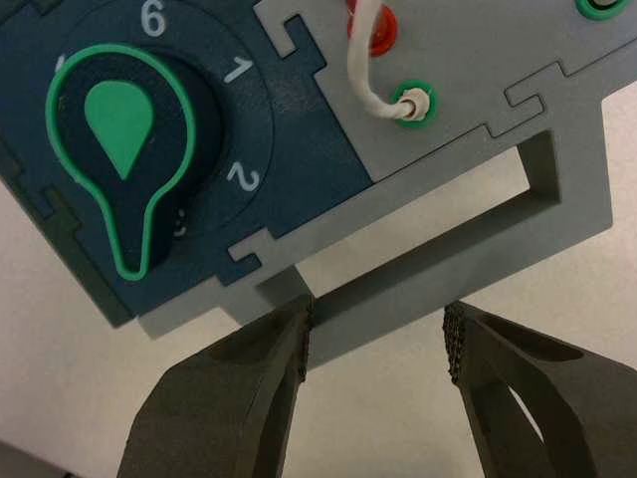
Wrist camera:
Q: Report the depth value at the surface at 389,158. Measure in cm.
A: approx. 10.7 cm
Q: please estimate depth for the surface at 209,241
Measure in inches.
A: approx. 4.7 in
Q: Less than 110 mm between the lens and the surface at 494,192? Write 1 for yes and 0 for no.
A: 0
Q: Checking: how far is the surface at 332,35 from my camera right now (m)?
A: approx. 0.099 m
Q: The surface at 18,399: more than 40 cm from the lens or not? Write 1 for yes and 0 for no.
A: 0
